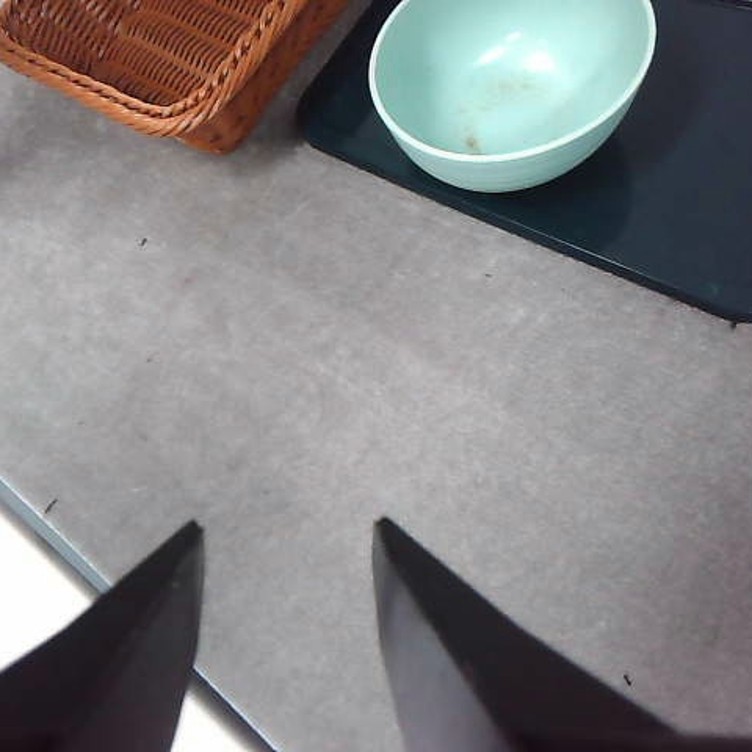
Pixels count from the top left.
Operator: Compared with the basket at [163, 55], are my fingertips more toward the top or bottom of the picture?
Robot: Bottom.
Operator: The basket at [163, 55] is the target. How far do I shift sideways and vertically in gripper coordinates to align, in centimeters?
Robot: Left: 8 cm / up: 10 cm.
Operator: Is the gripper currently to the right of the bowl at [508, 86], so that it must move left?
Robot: No.
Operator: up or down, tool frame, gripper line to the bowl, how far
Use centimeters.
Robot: Up: 8 cm.
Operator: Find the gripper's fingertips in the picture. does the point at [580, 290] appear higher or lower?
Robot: Higher.
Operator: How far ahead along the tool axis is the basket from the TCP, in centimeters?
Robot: About 40 cm.
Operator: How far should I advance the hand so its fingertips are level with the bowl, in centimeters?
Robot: About 29 cm.
